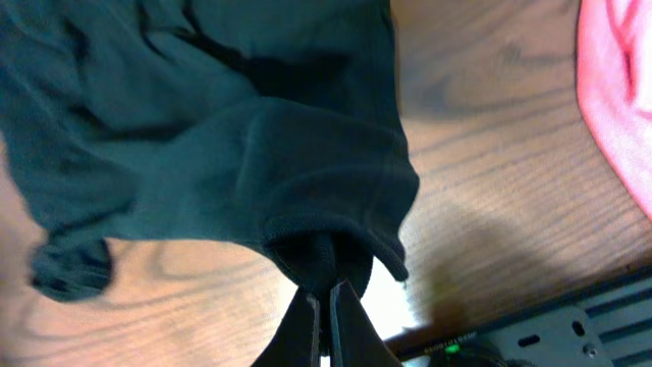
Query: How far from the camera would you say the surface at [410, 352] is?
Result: About 11.7 inches
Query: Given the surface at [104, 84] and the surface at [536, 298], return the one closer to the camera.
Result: The surface at [536, 298]
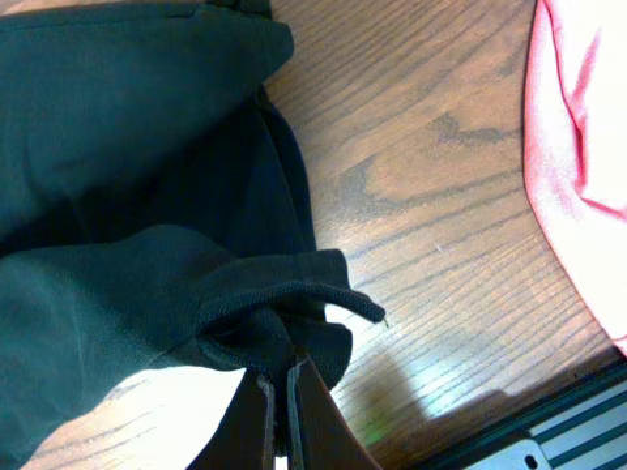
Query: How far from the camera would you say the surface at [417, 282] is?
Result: About 11.6 inches
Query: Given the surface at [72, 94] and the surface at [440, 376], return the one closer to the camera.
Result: The surface at [72, 94]
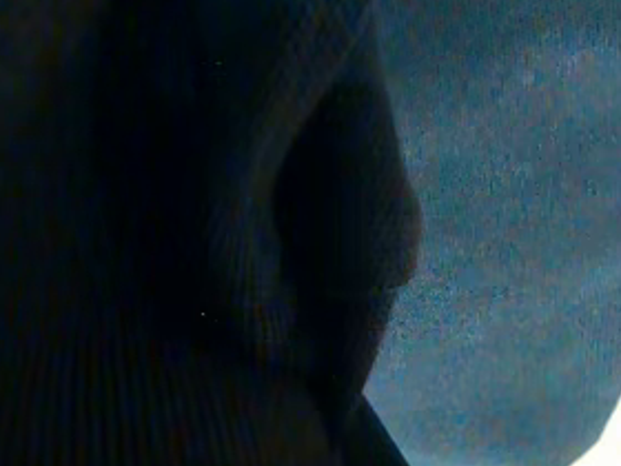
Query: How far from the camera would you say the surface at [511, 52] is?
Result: About 5.6 inches
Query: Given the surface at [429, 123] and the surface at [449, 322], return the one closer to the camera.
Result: The surface at [429, 123]
